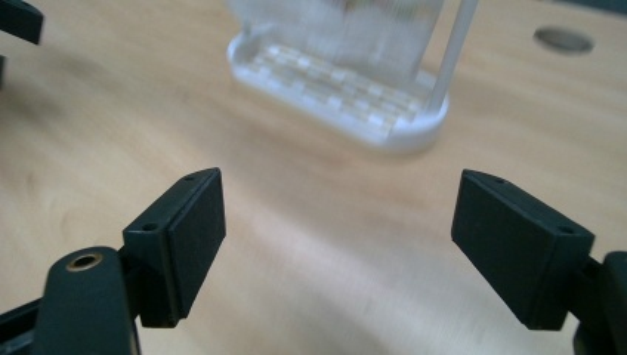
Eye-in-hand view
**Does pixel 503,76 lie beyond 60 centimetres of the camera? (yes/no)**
No.

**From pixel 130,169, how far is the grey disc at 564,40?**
38.2 centimetres.

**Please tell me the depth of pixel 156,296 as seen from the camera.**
6.7 centimetres.

